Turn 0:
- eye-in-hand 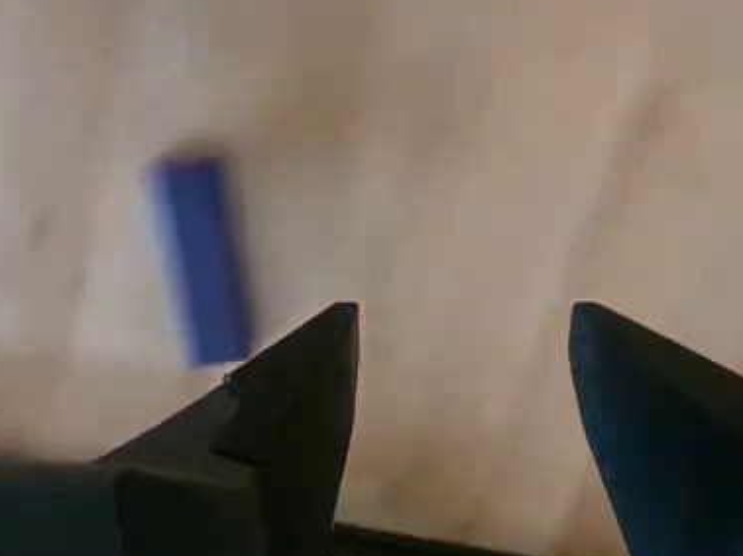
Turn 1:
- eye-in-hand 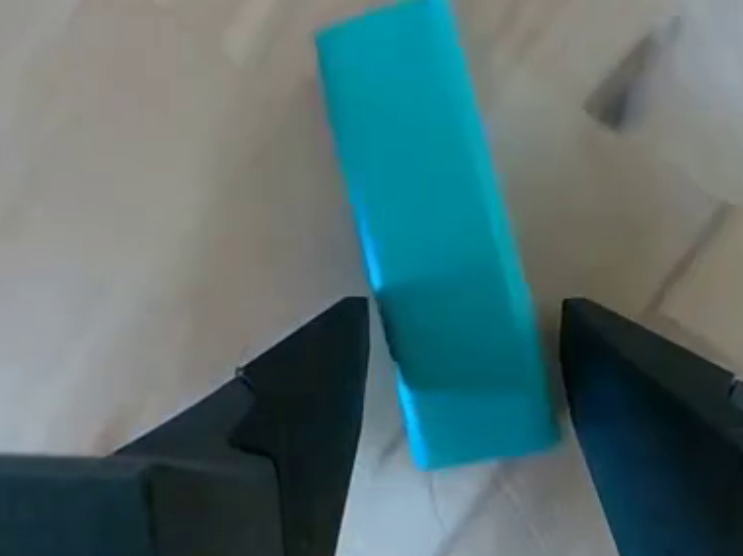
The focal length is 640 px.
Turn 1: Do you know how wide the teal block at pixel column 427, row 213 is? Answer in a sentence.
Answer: It measures about 2.2 cm.
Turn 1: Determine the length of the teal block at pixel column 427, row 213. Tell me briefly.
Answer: Roughly 7.1 cm.
